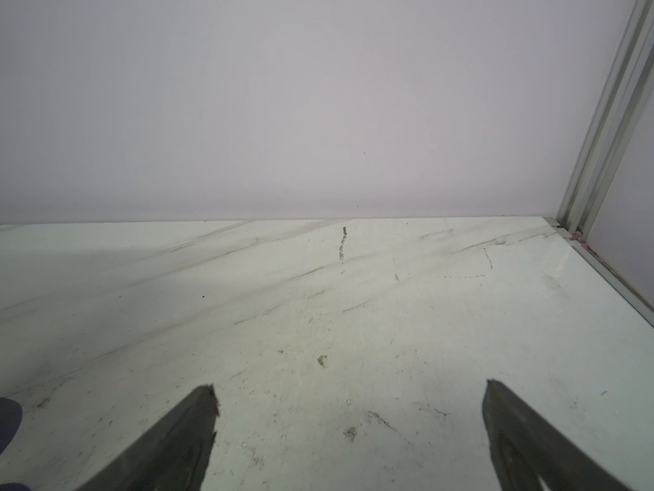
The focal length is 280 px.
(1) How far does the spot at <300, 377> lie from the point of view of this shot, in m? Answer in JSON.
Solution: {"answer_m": 0.22}
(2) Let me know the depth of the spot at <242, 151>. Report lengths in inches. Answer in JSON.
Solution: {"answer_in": 16}
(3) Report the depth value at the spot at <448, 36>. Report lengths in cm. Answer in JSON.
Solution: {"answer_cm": 31}
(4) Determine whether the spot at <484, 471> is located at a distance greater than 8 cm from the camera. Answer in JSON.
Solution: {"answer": true}
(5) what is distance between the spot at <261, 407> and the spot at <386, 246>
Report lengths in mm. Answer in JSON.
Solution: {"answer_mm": 214}
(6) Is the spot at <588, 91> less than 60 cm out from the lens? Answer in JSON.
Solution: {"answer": true}
